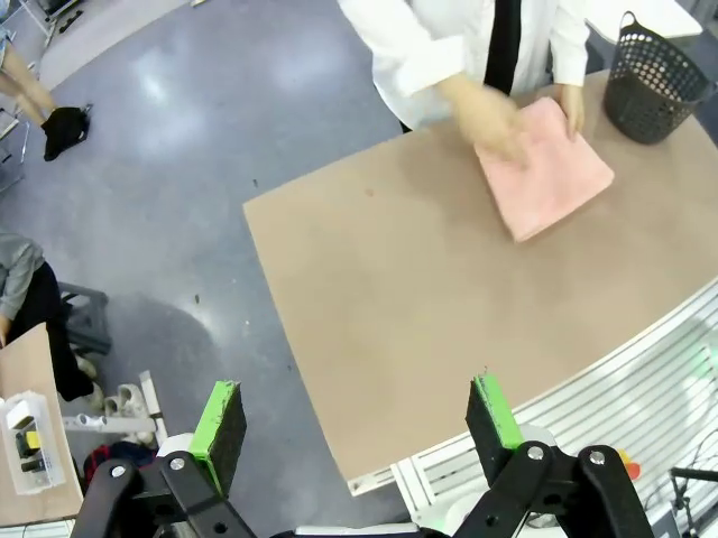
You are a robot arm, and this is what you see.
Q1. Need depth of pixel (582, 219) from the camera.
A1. 74.3 centimeters.

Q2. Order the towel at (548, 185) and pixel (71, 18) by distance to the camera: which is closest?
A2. The towel at (548, 185).

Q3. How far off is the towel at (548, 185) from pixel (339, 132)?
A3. 138.2 centimeters.

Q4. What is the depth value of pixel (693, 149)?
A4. 75.9 centimeters.

